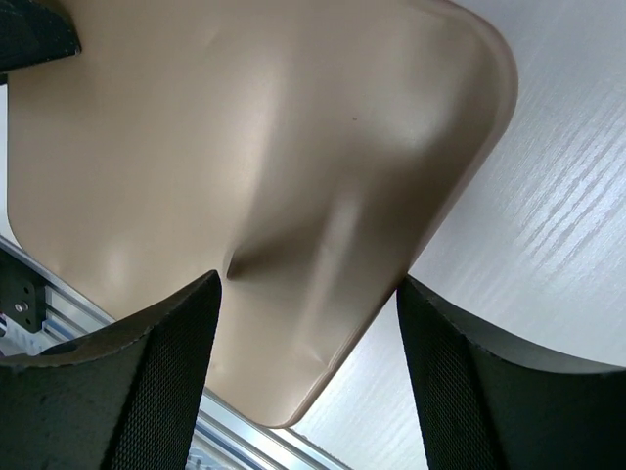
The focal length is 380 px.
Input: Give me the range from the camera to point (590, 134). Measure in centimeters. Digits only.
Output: 14.6
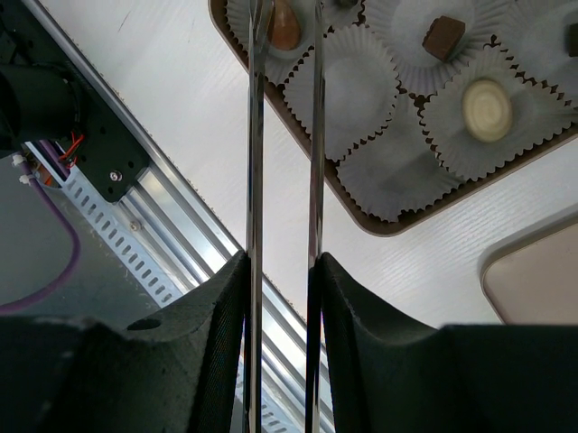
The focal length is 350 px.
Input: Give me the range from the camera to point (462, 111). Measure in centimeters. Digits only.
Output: 21.9
